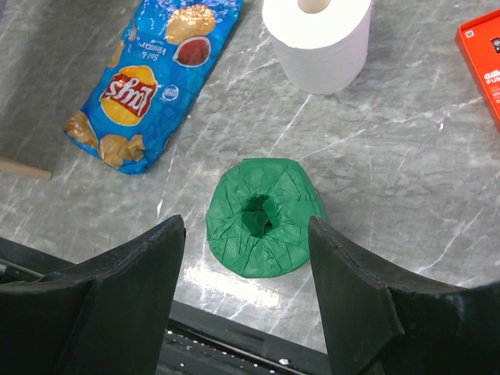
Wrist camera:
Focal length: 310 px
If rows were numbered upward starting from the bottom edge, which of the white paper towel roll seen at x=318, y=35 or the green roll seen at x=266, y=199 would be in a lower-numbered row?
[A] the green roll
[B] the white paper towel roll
A
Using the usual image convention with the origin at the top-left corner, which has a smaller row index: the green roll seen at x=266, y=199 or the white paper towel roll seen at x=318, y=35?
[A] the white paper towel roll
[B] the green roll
A
